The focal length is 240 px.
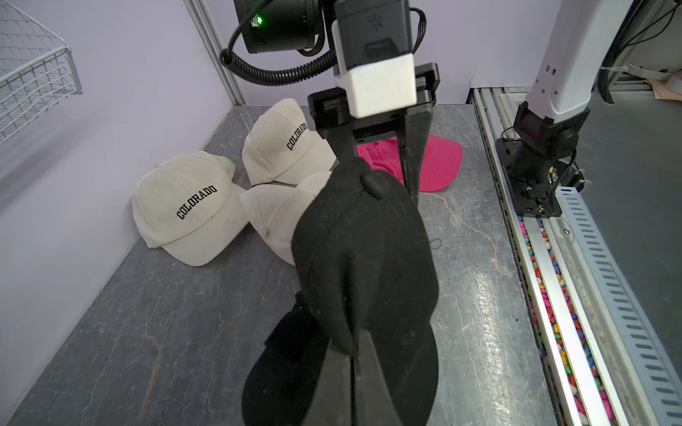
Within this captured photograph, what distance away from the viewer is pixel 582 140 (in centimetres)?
52.3

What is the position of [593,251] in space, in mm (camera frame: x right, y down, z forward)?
(399, 62, 382)

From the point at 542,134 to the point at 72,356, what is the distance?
792 millimetres

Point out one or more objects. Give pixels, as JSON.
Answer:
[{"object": "patched black cap", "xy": [366, 258]}]

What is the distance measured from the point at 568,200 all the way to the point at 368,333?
0.544 meters

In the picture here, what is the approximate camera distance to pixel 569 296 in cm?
35.2

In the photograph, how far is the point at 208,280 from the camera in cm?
42.0

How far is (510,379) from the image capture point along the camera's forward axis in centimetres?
30.1

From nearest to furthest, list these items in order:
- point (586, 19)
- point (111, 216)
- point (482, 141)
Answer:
point (586, 19)
point (111, 216)
point (482, 141)

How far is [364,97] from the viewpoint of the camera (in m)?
0.133

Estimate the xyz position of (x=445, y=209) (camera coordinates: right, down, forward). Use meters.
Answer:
(0.193, 0.000, 0.453)

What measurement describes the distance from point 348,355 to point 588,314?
43.5cm

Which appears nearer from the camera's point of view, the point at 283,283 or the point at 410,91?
the point at 410,91

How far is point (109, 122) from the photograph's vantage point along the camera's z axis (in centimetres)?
46.2

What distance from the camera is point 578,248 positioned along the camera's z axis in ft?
1.272

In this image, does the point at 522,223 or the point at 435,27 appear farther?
the point at 435,27

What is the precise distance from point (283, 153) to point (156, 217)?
265 mm

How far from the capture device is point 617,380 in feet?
0.953
